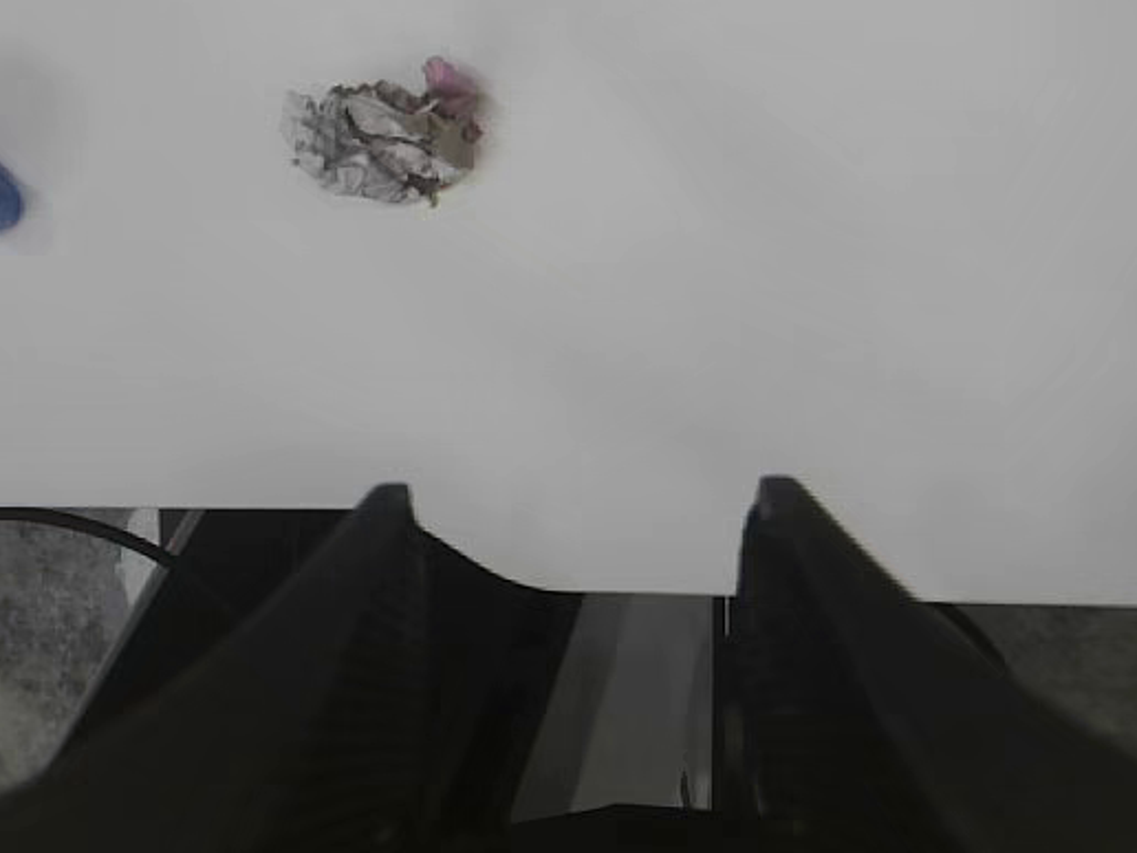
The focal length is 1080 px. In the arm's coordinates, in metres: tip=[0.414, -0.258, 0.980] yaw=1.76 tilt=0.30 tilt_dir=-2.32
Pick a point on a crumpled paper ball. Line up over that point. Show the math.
Crumpled paper ball: pixel (388, 137)
Spot straight below the gripper: (683, 249)
Error right in the image ≈ -0.081 m
Error up in the image ≈ 0.032 m
Image right, in the arm's axes = (cos(yaw), sin(yaw)) = (cos(1.76), sin(1.76)) = (-0.188, 0.982)
Image up, in the arm's axes = (-sin(yaw), cos(yaw)) = (-0.982, -0.188)
Move = error right · image right + error up · image up = -0.081 · (-0.188, 0.982) + 0.032 · (-0.982, -0.188) = (-0.016, -0.086) m
New position = tip + move = (0.414, -0.258) + (-0.016, -0.086) = (0.398, -0.344) m
Distance to move = √((-0.016)² + (-0.086)²) = 0.087 m
Already lined up (within 0.02 m)? 0.087 ≥ 0.02, so no
